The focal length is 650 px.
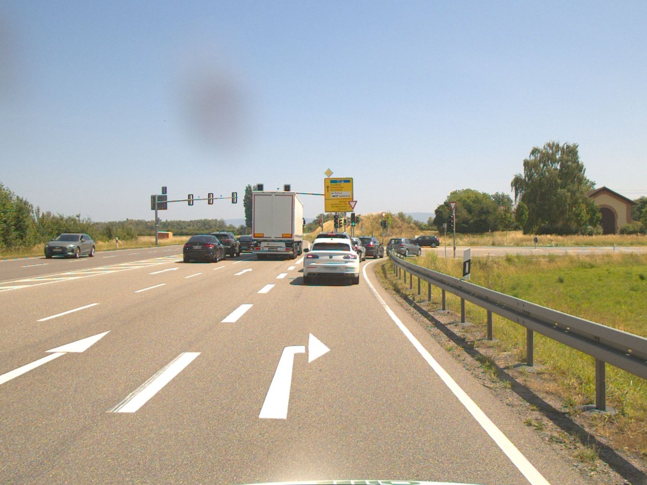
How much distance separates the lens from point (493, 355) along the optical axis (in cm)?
834

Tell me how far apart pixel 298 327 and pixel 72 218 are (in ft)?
173

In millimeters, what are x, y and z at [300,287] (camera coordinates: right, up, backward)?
(-673, -1262, -19381)

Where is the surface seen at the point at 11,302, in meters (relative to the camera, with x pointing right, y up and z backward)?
(-6.97, -1.29, -14.71)

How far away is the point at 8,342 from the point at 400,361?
5.58 metres

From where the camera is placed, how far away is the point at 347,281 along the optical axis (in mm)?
22592

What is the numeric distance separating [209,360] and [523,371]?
12.4 feet

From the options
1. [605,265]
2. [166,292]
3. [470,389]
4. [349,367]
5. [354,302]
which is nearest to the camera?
[470,389]

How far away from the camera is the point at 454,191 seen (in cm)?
5448

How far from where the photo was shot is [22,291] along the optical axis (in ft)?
58.0

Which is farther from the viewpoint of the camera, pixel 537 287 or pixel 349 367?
pixel 537 287

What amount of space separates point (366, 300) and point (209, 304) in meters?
3.82

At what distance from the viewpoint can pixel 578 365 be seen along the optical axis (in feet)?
25.5

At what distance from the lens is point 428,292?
716 inches

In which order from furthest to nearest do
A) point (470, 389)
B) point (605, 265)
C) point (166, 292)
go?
point (605, 265)
point (166, 292)
point (470, 389)

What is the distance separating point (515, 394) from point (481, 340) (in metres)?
3.28

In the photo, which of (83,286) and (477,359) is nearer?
(477,359)

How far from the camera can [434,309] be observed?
46.2 feet

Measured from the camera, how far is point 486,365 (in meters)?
7.86

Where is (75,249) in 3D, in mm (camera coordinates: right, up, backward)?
(-15055, -410, -39966)

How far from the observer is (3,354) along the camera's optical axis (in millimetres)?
8508

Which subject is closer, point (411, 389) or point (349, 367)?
point (411, 389)

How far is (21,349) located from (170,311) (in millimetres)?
4420
